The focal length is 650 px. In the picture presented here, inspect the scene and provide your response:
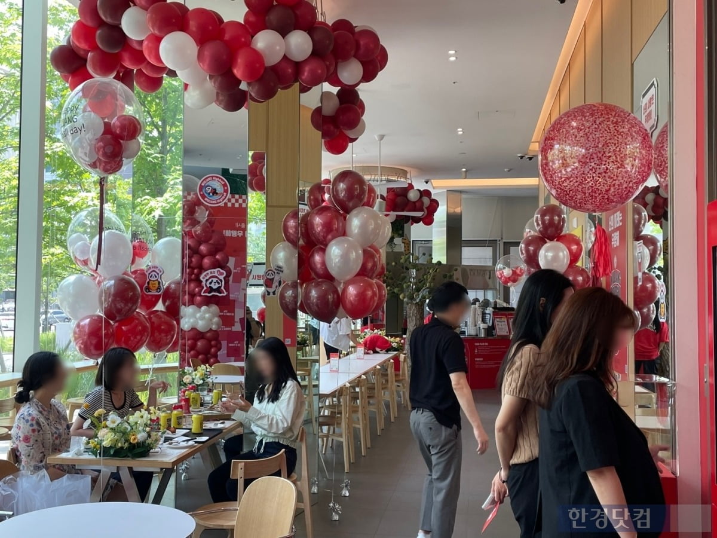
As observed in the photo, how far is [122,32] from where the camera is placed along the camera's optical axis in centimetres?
428

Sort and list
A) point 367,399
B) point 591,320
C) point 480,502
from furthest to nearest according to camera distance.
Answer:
point 367,399 > point 480,502 > point 591,320

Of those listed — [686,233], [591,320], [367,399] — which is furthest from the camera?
[367,399]

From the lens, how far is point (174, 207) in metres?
5.57

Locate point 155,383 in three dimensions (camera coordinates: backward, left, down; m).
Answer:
(-5.52, 1.72, 0.97)

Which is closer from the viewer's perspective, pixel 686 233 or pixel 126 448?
pixel 686 233

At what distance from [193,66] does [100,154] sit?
821 millimetres

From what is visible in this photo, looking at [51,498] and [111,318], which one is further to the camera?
[111,318]

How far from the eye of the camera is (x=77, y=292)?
4277mm

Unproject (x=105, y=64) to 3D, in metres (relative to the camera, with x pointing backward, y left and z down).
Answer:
(-4.34, 1.68, -1.36)

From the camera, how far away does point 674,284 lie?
3061 mm

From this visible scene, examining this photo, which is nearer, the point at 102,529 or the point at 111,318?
the point at 102,529

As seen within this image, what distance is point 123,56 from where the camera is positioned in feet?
14.3

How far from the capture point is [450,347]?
3770mm

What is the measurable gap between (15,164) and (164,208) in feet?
4.96

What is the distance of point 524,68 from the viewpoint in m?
7.78

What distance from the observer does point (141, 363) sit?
6270 mm

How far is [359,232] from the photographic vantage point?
4.75 metres

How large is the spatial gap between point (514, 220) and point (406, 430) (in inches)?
416

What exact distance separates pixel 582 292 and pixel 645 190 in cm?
224

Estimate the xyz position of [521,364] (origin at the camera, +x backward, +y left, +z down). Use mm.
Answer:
(-2520, -628, 368)

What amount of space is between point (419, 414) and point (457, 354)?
0.45 meters

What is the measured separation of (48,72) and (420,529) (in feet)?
16.9
